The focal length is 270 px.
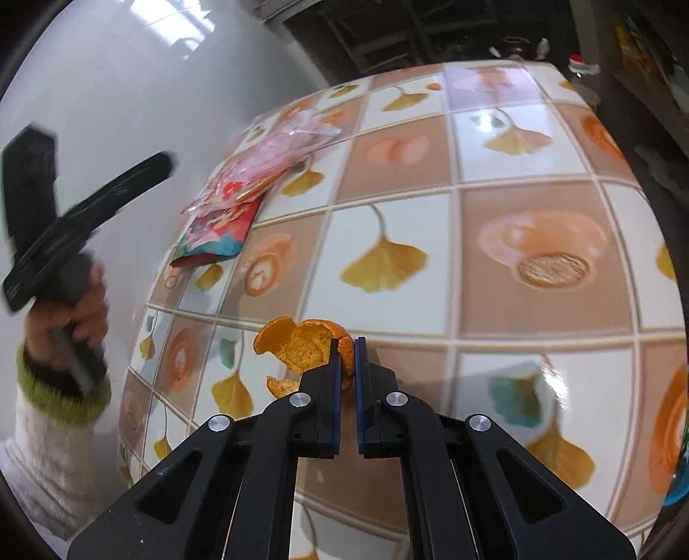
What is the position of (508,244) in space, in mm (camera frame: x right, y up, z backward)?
(83, 21, -122)

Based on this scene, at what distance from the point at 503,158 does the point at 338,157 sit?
15.2 centimetres

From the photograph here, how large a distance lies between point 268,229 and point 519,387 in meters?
0.230

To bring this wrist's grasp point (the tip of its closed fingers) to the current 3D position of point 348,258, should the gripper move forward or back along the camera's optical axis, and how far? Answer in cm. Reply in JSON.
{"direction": "forward", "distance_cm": 4.3}

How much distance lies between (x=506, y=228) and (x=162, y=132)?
1.942ft

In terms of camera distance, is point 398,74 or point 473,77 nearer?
point 473,77

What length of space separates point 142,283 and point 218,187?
22.9 centimetres

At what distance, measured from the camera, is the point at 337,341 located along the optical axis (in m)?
0.117

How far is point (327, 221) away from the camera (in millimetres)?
199

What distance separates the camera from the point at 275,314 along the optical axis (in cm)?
18.3

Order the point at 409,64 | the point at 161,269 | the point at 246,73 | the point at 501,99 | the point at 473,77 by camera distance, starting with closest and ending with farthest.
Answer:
1. the point at 501,99
2. the point at 473,77
3. the point at 161,269
4. the point at 246,73
5. the point at 409,64

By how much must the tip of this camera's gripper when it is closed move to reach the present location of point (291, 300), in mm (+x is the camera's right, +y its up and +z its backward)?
(-43, 25, -51)

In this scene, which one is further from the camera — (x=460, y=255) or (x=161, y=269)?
(x=161, y=269)

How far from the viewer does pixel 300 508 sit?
0.352 feet

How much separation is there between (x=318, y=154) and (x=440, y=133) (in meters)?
0.132

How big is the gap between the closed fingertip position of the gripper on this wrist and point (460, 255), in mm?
77

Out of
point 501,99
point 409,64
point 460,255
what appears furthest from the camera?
point 409,64

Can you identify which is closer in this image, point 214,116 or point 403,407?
point 403,407

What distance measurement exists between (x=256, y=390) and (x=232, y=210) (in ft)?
0.701

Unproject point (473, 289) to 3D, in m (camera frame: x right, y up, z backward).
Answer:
(0.061, -0.003, -0.123)

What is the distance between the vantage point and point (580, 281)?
9.3 centimetres

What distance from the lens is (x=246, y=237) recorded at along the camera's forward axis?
0.252 metres

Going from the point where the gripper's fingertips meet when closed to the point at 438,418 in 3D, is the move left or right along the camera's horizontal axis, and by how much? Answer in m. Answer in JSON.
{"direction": "right", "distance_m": 0.026}

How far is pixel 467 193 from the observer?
149 millimetres

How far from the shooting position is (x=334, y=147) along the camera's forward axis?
249 millimetres

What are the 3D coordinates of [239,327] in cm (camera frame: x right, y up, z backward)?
(-9.0, -3.5, -19.7)

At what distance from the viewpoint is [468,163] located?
15.8 cm
